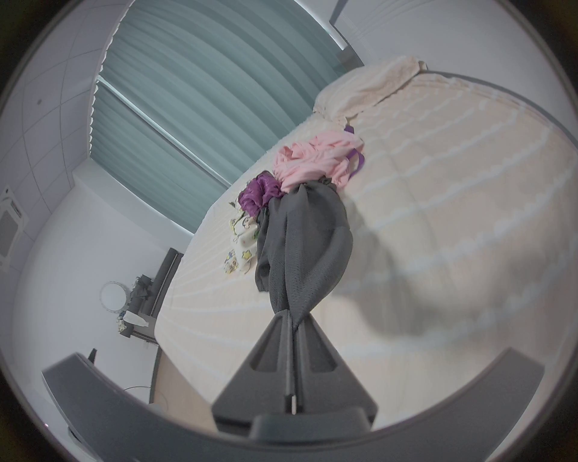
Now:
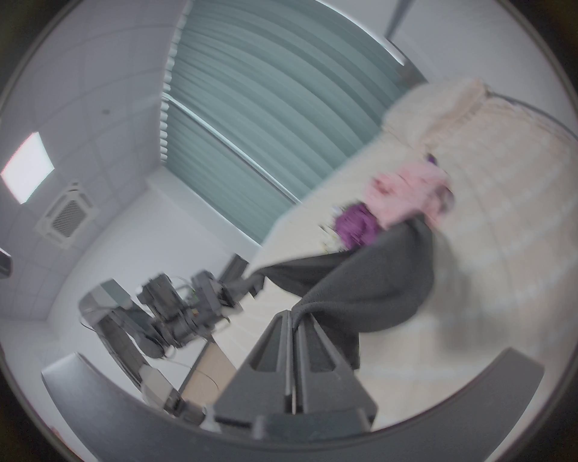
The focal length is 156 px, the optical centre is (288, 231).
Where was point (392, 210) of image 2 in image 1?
[294, 173]
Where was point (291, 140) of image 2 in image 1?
[222, 122]
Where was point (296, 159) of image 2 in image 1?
[227, 142]
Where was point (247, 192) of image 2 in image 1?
[178, 180]
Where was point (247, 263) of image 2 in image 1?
[182, 255]
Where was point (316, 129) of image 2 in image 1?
[248, 110]
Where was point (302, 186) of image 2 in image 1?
[235, 170]
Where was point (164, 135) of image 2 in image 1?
[91, 122]
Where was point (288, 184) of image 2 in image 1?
[220, 169]
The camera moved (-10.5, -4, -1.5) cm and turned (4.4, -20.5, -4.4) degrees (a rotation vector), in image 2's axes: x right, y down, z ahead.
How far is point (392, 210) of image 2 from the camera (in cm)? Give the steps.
In image 1: (294, 173)
Lens distortion: too large to triangulate
Estimated depth ≈ 32.8 cm
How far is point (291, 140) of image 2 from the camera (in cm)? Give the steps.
In image 1: (222, 122)
Lens distortion: too large to triangulate
Estimated depth ≈ 149.7 cm
